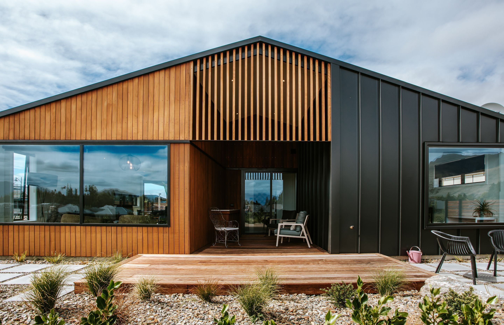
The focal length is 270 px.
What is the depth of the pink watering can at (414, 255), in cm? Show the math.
Edge pixels: (414, 246), (414, 263)
Real size ≈ 32.1 cm
Size in the image = 263 - 246 = 17 px
Distance from the camera = focal length × real size / size in the image = 270 × 32.1 / 17 = 509.8 cm
